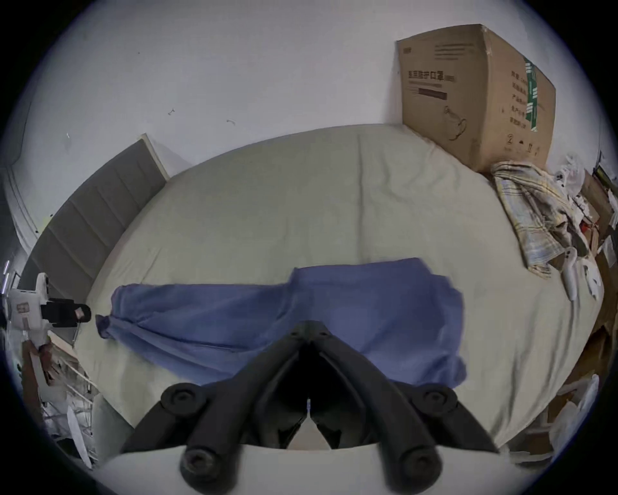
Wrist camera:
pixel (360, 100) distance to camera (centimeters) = 71.0
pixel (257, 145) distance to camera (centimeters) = 81.9
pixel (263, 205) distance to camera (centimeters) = 39.6
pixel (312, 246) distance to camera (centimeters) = 28.8
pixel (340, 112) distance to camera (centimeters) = 76.8
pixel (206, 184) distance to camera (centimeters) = 59.9
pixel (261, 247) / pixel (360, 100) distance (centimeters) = 91.5
